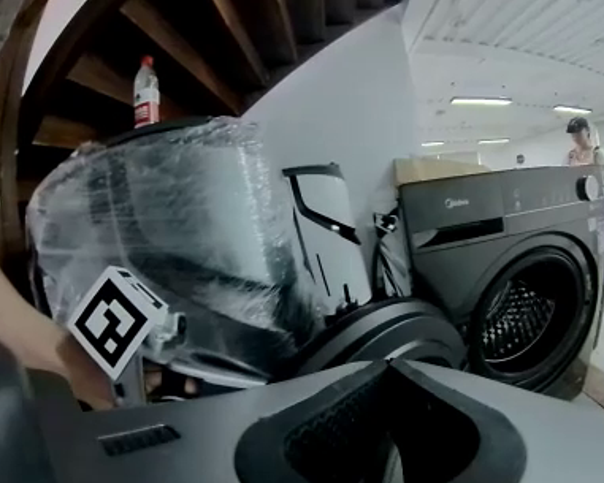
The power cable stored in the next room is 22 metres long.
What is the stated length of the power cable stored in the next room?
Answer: 22 metres
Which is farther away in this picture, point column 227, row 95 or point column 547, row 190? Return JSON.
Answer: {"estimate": "point column 227, row 95"}
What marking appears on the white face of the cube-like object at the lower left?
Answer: It bears a black, square, blocky pattern resembling a fiducial marker.
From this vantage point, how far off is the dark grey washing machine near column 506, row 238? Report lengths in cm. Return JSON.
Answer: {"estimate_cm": 35}
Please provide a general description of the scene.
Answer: The photo shows an indoor space with a front-loading appliance on the right and a bulky item wrapped in clear plastic on the left, beneath a dark wooden structure. A bottle stands on top of the wrapped item, and a person is visible in the background at the right. Parts of the gripper occupy the bottom of the view.
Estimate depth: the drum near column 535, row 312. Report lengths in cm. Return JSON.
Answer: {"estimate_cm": 49}
